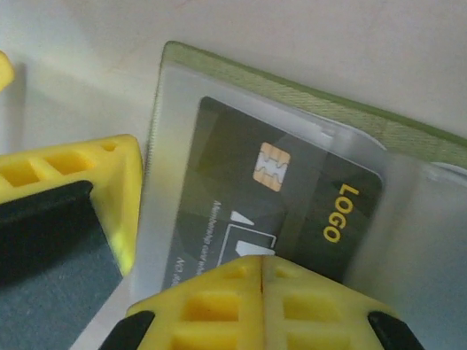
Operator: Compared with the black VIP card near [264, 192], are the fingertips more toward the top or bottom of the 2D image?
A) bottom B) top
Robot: A)
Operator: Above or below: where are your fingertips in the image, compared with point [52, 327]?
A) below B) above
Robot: B)
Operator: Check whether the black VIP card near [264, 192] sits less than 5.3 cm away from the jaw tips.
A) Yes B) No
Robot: A)
